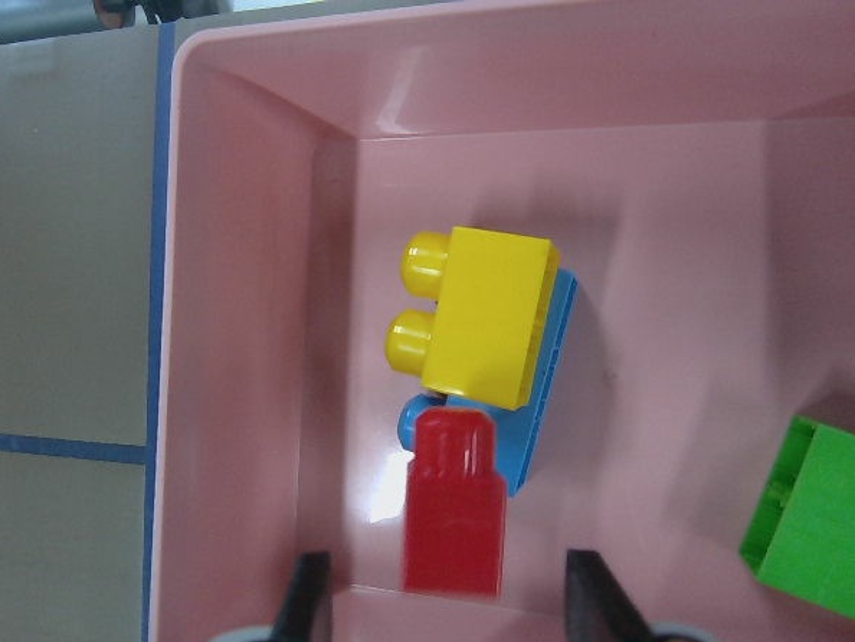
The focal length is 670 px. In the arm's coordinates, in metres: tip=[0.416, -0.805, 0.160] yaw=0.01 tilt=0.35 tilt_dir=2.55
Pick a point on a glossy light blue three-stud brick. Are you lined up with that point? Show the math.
Glossy light blue three-stud brick: at (517, 425)
Spot straight below the gripper: (483, 541)
Offset right in the image ≈ 0.003 m
Offset up in the image ≈ 0.033 m
Image right, in the arm's axes = (cos(yaw), sin(yaw)) = (cos(0.01), sin(0.01)) = (1.000, 0.010)
Image up, in the arm's axes = (-sin(yaw), cos(yaw)) = (-0.010, 1.000)
Move = offset right × image right + offset up × image up = 0.003 × (1.000, 0.010) + 0.033 × (-0.010, 1.000) = (0.003, 0.033) m
New position = tip + move = (0.416, -0.805) + (0.003, 0.033) = (0.419, -0.772) m
Length of the move = √(0.003² + 0.033²) = 0.033 m
Lined up (within 0.02 m)? 0.033 ≥ 0.02, so no
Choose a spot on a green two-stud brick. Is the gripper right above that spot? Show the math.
Green two-stud brick: at (799, 543)
Spot straight below the gripper: (483, 541)
Offset right in the image ≈ 0.104 m
Offset up in the image ≈ -0.012 m
Image right, in the arm's axes = (cos(yaw), sin(yaw)) = (cos(0.01), sin(0.01)) = (1.000, 0.010)
Image up, in the arm's axes = (-sin(yaw), cos(yaw)) = (-0.010, 1.000)
Move = offset right × image right + offset up × image up = 0.104 × (1.000, 0.010) + (-0.012) × (-0.010, 1.000) = (0.104, -0.011) m
New position = tip + move = (0.416, -0.805) + (0.104, -0.011) = (0.520, -0.816) m
Length of the move = √(0.104² + (-0.011)²) = 0.105 m
Lined up (within 0.02 m)? 0.105 ≥ 0.02, so no
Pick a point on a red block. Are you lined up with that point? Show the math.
Red block: at (457, 490)
Spot straight below the gripper: (483, 541)
Offset right in the image ≈ -0.008 m
Offset up in the image ≈ 0.015 m
Image right, in the arm's axes = (cos(yaw), sin(yaw)) = (cos(0.01), sin(0.01)) = (1.000, 0.010)
Image up, in the arm's axes = (-sin(yaw), cos(yaw)) = (-0.010, 1.000)
Move = offset right × image right + offset up × image up = -0.008 × (1.000, 0.010) + 0.015 × (-0.010, 1.000) = (-0.008, 0.015) m
New position = tip + move = (0.416, -0.805) + (-0.008, 0.015) = (0.408, -0.790) m
Length of the move = √((-0.008)² + 0.015²) = 0.017 m
Lined up (within 0.02 m)? 0.017 < 0.02, so yes
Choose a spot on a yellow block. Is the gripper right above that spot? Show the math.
Yellow block: at (472, 349)
Spot straight below the gripper: (483, 541)
Offset right in the image ≈ -0.007 m
Offset up in the image ≈ 0.062 m
Image right, in the arm's axes = (cos(yaw), sin(yaw)) = (cos(0.01), sin(0.01)) = (1.000, 0.010)
Image up, in the arm's axes = (-sin(yaw), cos(yaw)) = (-0.010, 1.000)
Move = offset right × image right + offset up × image up = -0.007 × (1.000, 0.010) + 0.062 × (-0.010, 1.000) = (-0.008, 0.062) m
New position = tip + move = (0.416, -0.805) + (-0.008, 0.062) = (0.408, -0.743) m
Length of the move = √((-0.008)² + 0.062²) = 0.063 m
Lined up (within 0.02 m)? 0.063 ≥ 0.02, so no
